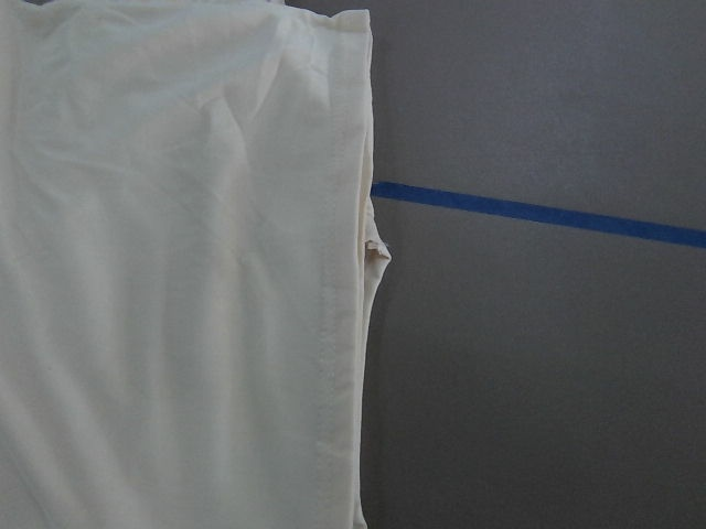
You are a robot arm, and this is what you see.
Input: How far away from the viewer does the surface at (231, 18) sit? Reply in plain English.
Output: Looks like 13 in.
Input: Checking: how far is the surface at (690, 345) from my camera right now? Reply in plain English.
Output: 10 in, roughly.
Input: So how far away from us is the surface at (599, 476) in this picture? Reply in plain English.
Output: That's 10 in.
